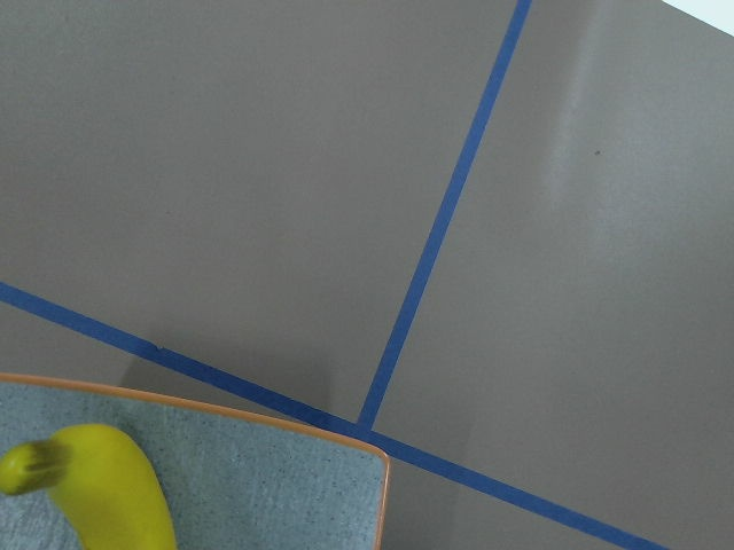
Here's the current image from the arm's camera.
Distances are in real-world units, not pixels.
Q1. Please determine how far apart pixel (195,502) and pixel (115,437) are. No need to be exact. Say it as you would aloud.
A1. Six centimetres

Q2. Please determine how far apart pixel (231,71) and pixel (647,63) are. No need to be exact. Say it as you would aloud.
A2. Thirty-two centimetres

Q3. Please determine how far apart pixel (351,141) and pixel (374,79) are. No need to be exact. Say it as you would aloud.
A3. Five centimetres

